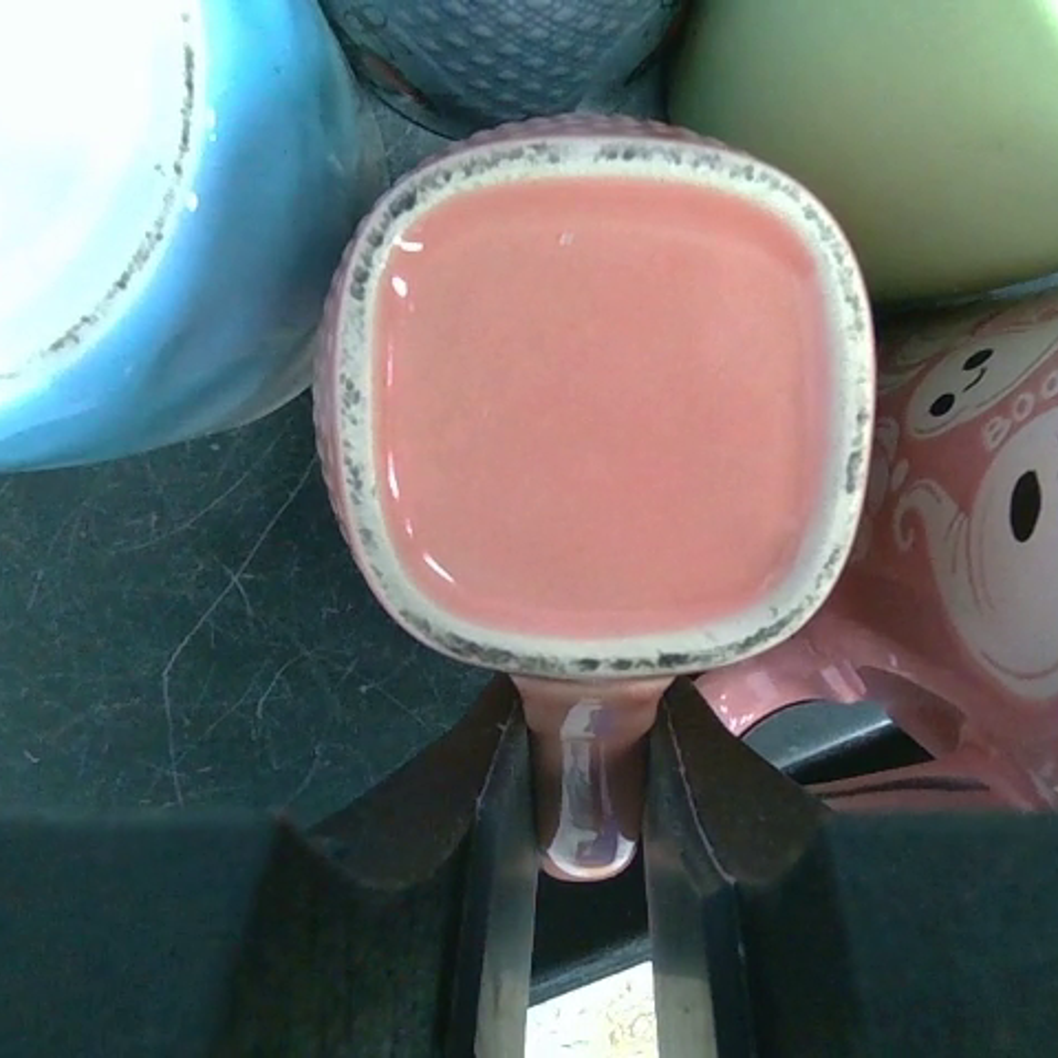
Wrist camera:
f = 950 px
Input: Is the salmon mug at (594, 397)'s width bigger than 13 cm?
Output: nope
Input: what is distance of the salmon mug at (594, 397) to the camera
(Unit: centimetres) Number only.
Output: 8.9
